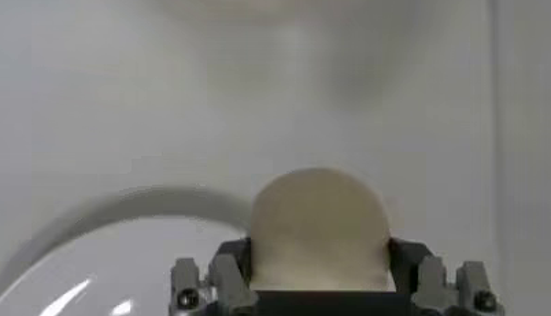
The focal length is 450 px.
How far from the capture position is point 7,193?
1.294 feet

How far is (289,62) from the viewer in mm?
444

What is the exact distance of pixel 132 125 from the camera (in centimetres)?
41.5

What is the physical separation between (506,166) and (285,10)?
280 millimetres

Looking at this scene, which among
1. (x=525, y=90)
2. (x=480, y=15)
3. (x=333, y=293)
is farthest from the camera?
(x=480, y=15)

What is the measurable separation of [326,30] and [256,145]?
13.9cm

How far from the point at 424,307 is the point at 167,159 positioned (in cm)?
31.3

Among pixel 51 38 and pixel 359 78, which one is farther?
pixel 359 78

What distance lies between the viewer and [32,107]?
0.40m

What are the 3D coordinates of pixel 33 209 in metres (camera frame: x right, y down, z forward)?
(-0.207, 0.044, 0.397)

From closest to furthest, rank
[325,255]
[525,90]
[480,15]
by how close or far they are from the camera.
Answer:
1. [325,255]
2. [525,90]
3. [480,15]

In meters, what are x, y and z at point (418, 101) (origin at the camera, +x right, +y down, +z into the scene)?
(0.151, -0.059, 0.463)

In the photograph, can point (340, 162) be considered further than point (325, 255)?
Yes

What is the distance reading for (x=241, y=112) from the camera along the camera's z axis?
43.3cm

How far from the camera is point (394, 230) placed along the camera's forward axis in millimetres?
449

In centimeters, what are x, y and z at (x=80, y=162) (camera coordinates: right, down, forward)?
(-17.2, 0.3, 40.6)

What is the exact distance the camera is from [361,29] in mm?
459

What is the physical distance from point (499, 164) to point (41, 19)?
1.551 ft

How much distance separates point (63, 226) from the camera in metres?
0.40

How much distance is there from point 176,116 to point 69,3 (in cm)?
14.1

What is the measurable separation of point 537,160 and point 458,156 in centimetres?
7.8

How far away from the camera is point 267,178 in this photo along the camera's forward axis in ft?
1.42

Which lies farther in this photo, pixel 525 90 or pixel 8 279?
pixel 525 90
